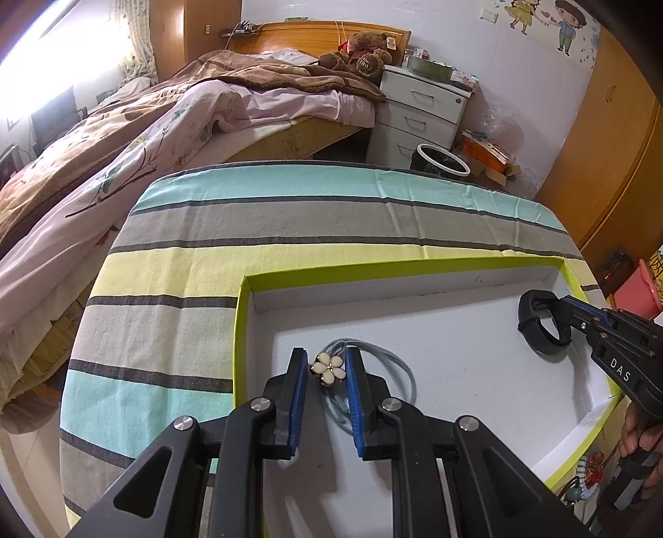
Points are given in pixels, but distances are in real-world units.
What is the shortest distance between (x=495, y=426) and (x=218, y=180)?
11.80 inches

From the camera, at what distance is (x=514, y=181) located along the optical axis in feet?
3.761

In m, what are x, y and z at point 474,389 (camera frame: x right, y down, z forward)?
(0.088, 0.060, 0.127)

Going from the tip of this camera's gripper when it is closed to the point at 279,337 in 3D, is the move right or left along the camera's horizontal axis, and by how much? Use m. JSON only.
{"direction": "left", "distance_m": 0.027}

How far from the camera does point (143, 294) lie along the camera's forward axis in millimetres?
140

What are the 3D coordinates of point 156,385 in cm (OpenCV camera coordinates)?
(-9.4, 5.2, 10.9)

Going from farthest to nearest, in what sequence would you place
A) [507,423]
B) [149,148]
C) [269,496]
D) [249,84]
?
[249,84]
[149,148]
[507,423]
[269,496]

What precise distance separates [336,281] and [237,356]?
2.58 inches

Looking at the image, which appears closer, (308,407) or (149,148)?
(308,407)

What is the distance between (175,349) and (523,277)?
0.265 meters

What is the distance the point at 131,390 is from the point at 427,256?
222 millimetres

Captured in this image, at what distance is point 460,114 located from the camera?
30.65 inches

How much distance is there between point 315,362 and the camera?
0.402ft

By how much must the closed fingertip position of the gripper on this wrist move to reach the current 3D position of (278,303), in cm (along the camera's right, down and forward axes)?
(-2.7, -2.7, 0.8)

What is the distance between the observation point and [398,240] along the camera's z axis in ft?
0.633

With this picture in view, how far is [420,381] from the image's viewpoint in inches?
5.07

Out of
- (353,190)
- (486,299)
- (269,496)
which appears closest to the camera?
(269,496)

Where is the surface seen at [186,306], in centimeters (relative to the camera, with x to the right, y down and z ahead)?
(-8.9, 1.0, 14.1)

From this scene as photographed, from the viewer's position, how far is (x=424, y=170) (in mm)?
873

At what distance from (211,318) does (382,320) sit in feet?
0.333

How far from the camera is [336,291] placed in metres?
0.142

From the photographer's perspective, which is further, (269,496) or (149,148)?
(149,148)

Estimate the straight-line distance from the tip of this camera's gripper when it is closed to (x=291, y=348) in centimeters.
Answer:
2.1

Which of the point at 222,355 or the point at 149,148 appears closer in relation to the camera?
the point at 222,355

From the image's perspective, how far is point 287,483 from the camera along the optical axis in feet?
0.305

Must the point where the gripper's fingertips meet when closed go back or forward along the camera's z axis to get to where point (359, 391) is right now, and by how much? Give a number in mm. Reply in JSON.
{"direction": "back", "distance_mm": 50}

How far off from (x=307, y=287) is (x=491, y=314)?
134 mm
